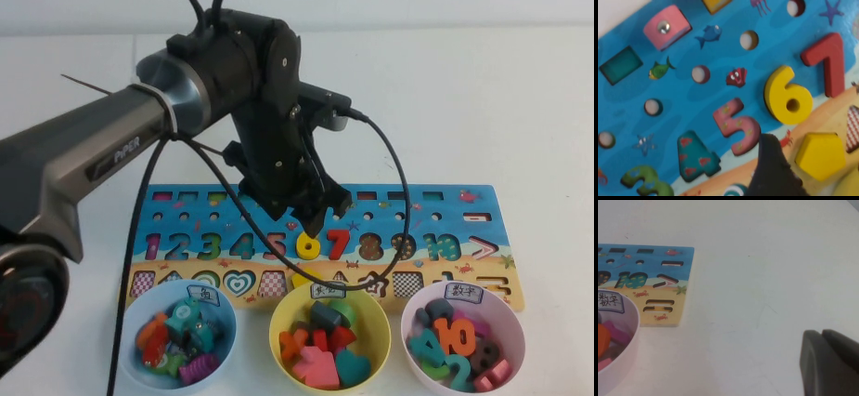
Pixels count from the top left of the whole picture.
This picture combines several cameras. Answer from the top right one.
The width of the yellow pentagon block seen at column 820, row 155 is 3 cm.
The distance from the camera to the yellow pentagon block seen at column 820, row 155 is 18 cm.
